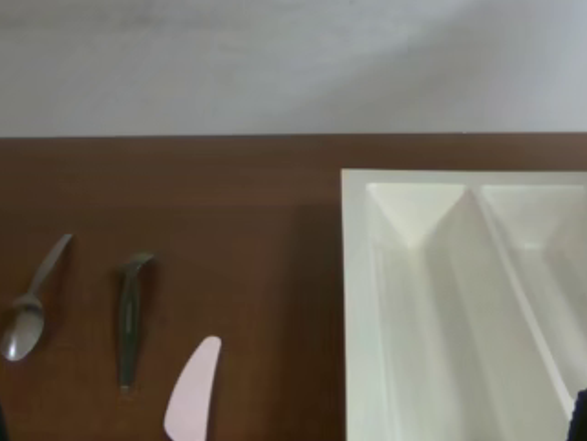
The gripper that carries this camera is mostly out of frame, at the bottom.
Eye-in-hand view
- The pink knife: still ahead of the fingertips after they advance 4 inches in the direction they face? (Y/N)
- Y
- Please say if the shiny metal spoon at column 21, row 337 is on the left or right of the tool.
- left
- which way to nudge the arm for the pink knife, left or right
- left
- How much further along its pointing direction must the tool tip go to reach the level of the shiny metal spoon at column 21, row 337?
- 8.4 inches
